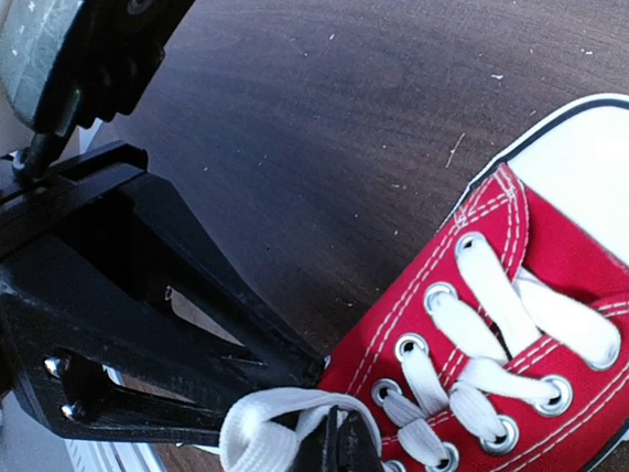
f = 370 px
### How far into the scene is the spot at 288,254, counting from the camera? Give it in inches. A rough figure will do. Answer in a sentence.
The camera sees the spot at 288,254 at a depth of 7 inches.

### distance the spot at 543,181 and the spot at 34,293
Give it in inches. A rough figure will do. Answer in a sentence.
A string stretched from the spot at 543,181 to the spot at 34,293 would measure 5 inches.

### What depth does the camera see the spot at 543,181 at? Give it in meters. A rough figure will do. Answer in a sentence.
From the viewpoint of this photo, the spot at 543,181 is 0.09 meters away.

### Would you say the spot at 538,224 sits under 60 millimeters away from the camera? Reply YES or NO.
NO.

